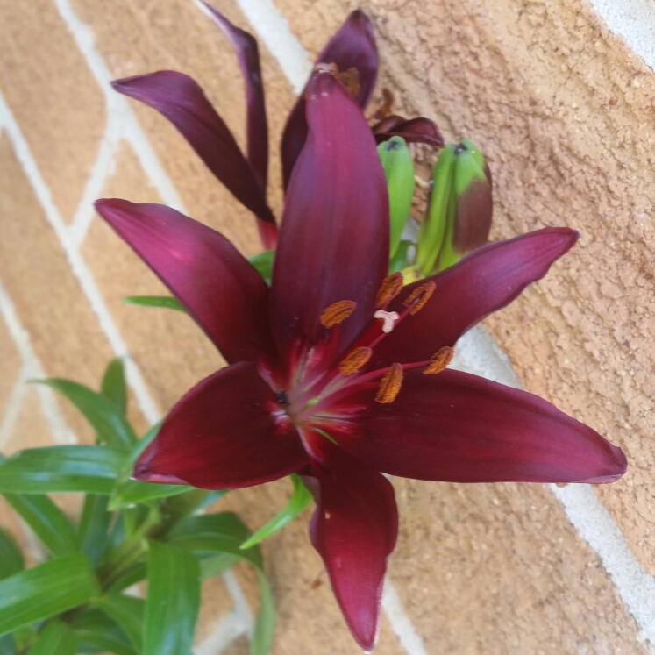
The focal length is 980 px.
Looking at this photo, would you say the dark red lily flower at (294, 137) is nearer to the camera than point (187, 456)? No.
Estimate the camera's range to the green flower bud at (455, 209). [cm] 30.6
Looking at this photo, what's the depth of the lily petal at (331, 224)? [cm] 28.9
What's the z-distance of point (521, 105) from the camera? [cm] 33.0
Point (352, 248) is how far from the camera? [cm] 29.3
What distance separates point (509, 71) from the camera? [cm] 32.9
